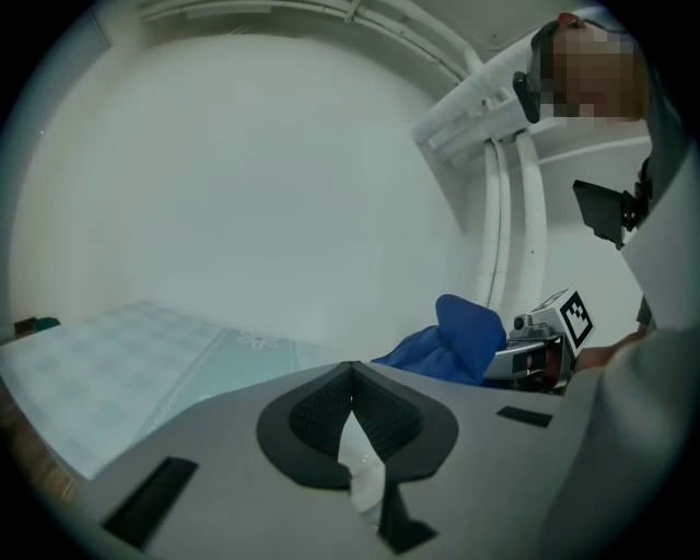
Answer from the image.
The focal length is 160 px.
<question>Which is more close to camera, pixel (429,270) or pixel (295,315)?
(1) pixel (429,270) (2) pixel (295,315)</question>
<answer>(2)</answer>
<question>what depth is pixel (378,160) at
(1) 34 centimeters (2) 16 centimeters (3) 150 centimeters (4) 71 centimeters</question>
<answer>(4)</answer>
<question>Tell me the distance between pixel (421,174) and pixel (501,280).
(1) 70 centimeters (2) 37 centimeters</question>
<answer>(1)</answer>
<question>Less than 60 centimeters from the camera: is that where pixel (421,174) is?
(1) No (2) Yes</question>
<answer>(1)</answer>
<question>Q: distance between pixel (429,270) and pixel (298,295)?
(1) 107 centimeters (2) 165 centimeters (3) 255 centimeters (4) 69 centimeters</question>
<answer>(4)</answer>
<question>How far would I have to move to get from pixel (295,315) to pixel (378,160) in a straight line?
(1) 83 centimeters (2) 28 centimeters (3) 49 centimeters</question>
<answer>(1)</answer>
<question>How far does the camera sit from pixel (298,295)?
(1) 45 centimeters (2) 64 centimeters (3) 22 centimeters (4) 32 centimeters</question>
<answer>(2)</answer>
<question>Work out how far pixel (364,208) is from the camera's viewpoint.
(1) 8 centimeters (2) 71 centimeters (3) 34 centimeters (4) 17 centimeters</question>
<answer>(2)</answer>
